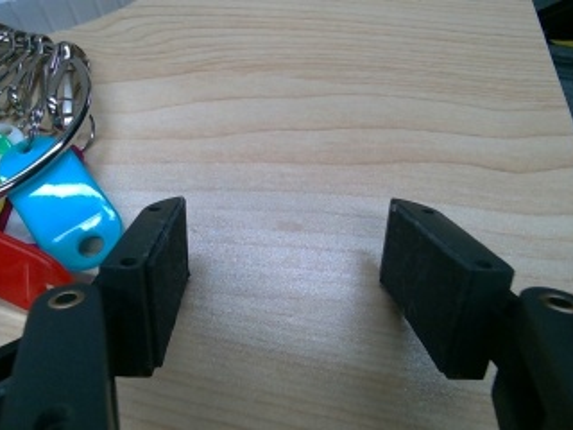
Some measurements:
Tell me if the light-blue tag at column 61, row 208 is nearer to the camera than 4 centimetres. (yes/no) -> no
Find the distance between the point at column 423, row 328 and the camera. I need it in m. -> 0.082 metres from the camera.
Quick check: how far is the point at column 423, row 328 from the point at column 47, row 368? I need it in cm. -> My estimate is 6.9 centimetres.
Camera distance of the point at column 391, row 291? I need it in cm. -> 10.5 centimetres or so.
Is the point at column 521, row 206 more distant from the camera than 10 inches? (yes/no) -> no
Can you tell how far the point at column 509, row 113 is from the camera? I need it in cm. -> Looks like 14.6 centimetres.
